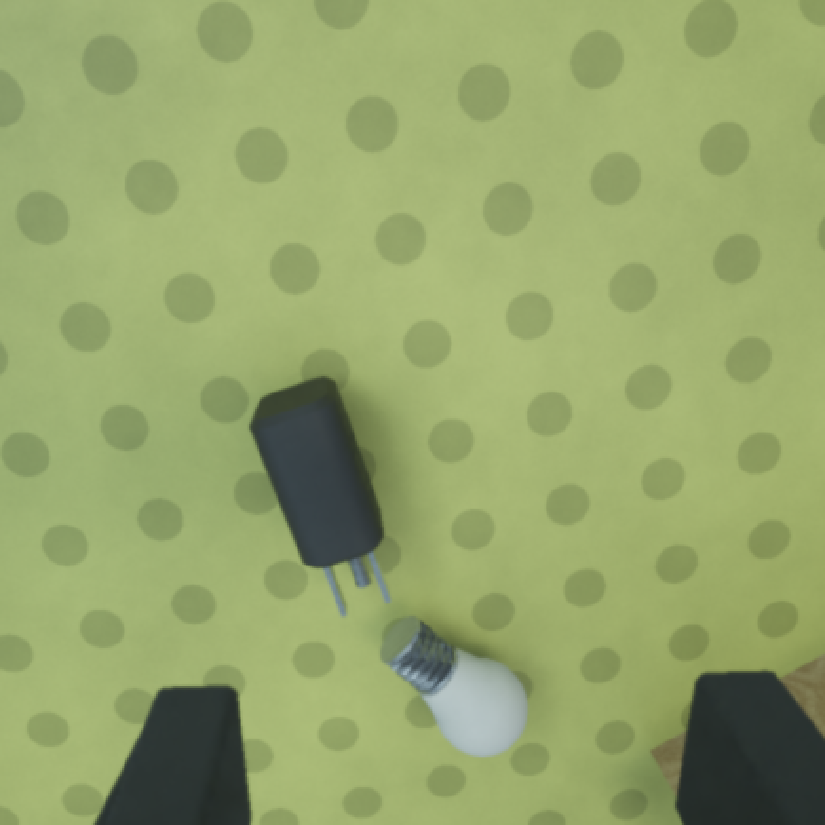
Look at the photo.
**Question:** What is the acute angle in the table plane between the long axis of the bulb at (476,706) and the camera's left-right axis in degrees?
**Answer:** 45

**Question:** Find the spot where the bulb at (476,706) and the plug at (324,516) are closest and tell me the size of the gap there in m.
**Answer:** 0.015

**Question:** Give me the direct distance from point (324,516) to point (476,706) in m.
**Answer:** 0.076

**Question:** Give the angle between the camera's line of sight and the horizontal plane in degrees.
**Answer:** 73

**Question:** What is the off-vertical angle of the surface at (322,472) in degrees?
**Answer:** 89

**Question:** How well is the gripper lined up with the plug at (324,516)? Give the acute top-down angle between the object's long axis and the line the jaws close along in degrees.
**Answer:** 74

